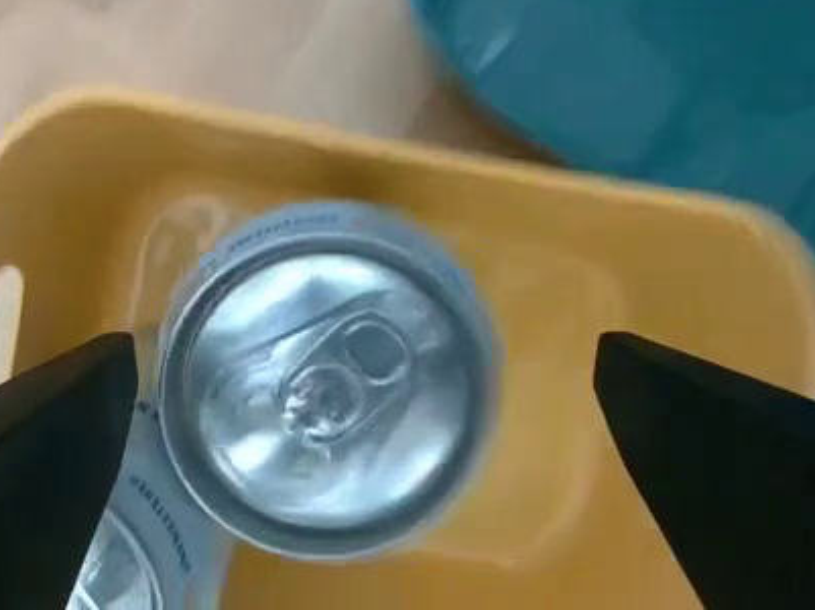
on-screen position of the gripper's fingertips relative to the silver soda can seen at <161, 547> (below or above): above
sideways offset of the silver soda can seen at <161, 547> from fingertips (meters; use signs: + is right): -0.038
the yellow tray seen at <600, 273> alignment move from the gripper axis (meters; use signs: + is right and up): 0.084, -0.027
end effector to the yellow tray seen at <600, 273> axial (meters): 0.108
